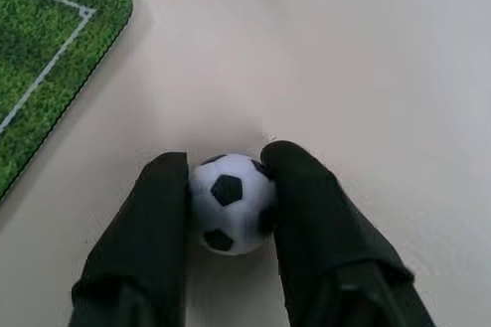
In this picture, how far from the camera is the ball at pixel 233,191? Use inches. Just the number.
3.1
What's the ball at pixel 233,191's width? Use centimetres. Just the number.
1.7
